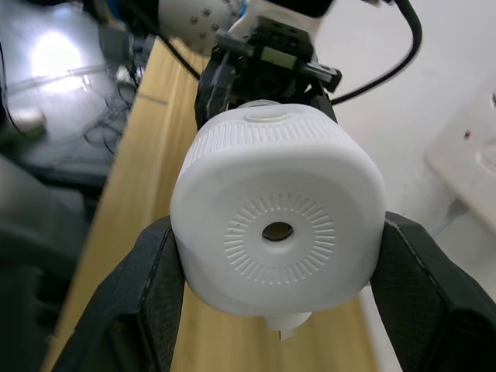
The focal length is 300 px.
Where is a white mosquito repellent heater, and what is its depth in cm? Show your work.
Pixel: (277, 211)
Edge pixels: (179, 177), (378, 249)
Apparent span = sqrt((378 - 179)**2 + (249 - 177)**2) = 212 px
True span ~ 5.9 cm
Depth = focal length * true span / apparent span = 300 * 5.9 / 212 = 8.3 cm
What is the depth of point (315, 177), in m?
0.076
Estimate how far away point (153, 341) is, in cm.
6.3
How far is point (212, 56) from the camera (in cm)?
17.3
